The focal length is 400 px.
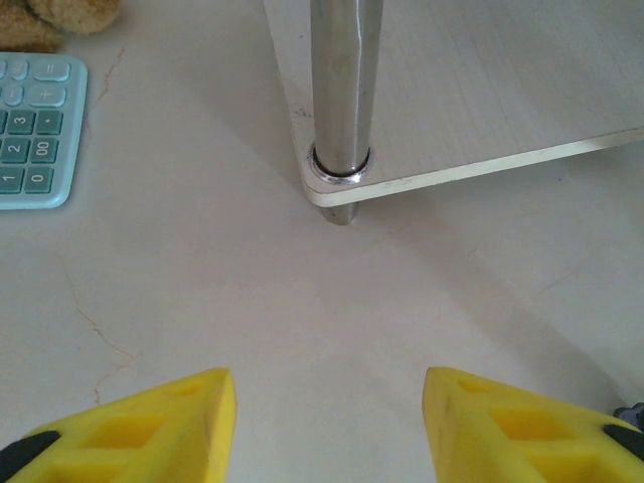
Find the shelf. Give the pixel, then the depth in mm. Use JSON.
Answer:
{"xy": [483, 91], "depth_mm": 201}

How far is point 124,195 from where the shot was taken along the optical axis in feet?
0.85

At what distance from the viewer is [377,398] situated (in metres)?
0.22

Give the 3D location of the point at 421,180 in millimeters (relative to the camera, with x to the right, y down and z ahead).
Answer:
(47, -29, 190)

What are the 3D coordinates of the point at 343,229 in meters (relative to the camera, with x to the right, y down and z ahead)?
(0.013, -0.007, 0.248)

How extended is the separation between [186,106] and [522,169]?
0.23 m

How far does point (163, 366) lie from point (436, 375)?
0.19 m

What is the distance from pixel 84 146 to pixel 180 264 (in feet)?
0.38

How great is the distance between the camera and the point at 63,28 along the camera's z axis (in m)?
0.28

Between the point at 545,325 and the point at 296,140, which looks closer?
the point at 296,140

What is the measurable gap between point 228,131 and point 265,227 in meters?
0.08

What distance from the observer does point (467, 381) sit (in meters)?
0.08

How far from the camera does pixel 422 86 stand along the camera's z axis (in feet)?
0.67

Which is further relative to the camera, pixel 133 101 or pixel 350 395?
pixel 133 101

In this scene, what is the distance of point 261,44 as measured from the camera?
0.973ft

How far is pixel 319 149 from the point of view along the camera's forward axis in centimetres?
18.1

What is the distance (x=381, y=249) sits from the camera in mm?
243

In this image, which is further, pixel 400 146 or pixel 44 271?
pixel 44 271
